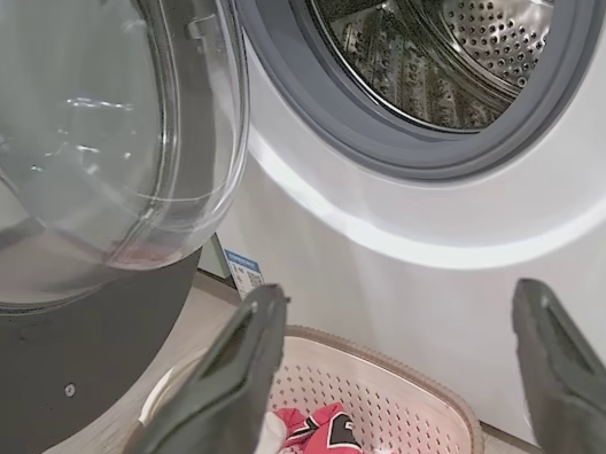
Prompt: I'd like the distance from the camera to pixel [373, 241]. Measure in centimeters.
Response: approx. 56.3cm

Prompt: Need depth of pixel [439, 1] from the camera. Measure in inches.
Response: approx. 27.8in

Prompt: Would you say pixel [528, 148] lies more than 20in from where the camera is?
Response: no

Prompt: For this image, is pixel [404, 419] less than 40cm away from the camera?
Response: no

